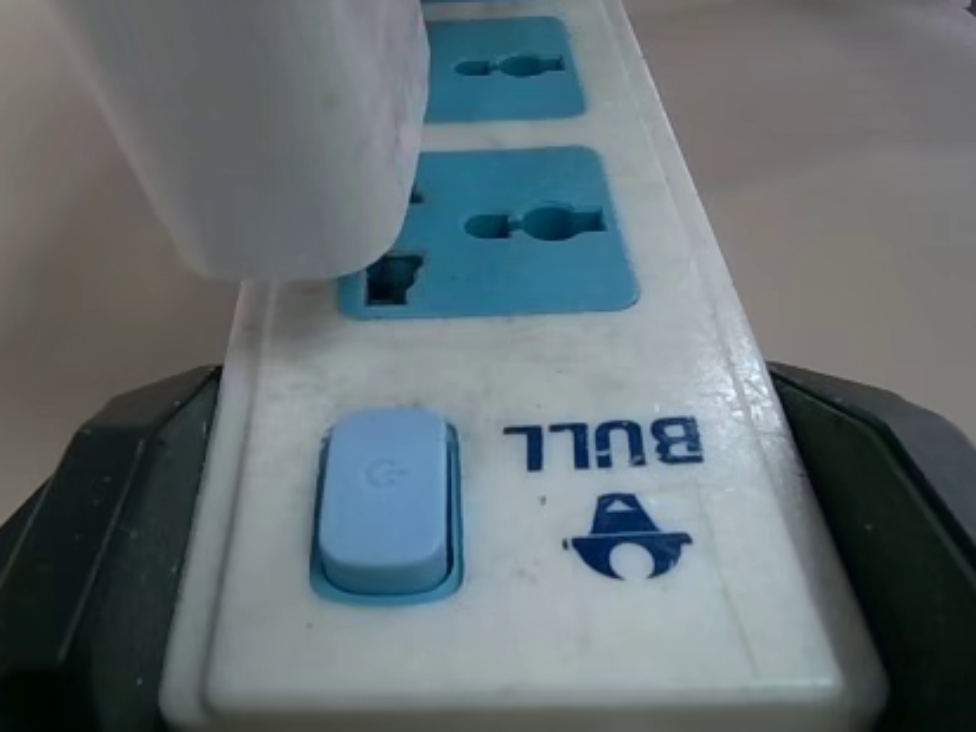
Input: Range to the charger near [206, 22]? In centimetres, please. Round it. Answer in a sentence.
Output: The z-distance from the camera to the charger near [206, 22] is 7 centimetres.
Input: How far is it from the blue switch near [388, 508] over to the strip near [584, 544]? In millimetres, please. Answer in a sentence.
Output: Measured in 3D, the distance from the blue switch near [388, 508] to the strip near [584, 544] is 17 millimetres.
